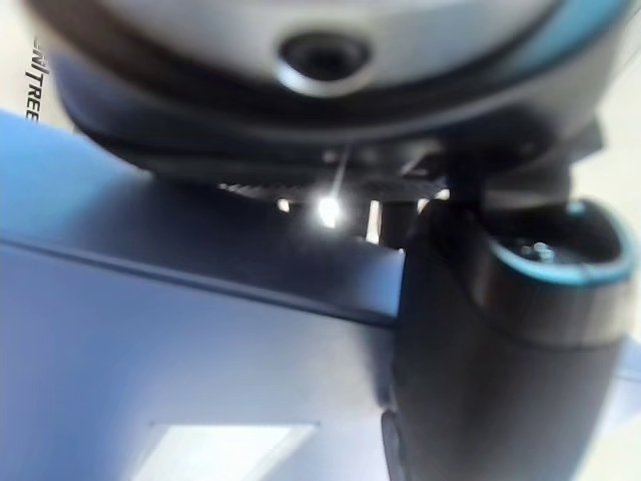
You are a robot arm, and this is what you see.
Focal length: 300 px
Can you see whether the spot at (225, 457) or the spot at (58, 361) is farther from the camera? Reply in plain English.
Probably the spot at (225, 457).
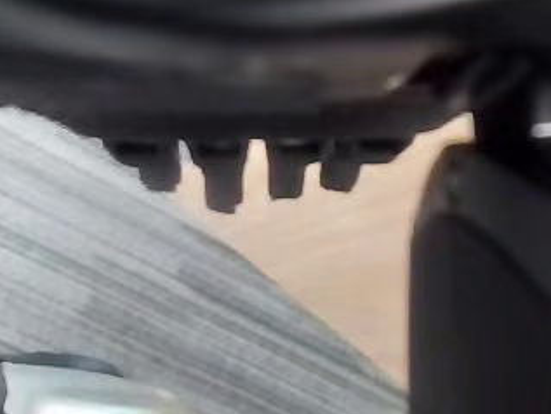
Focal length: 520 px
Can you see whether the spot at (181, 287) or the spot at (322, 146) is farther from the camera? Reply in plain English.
Probably the spot at (181, 287).
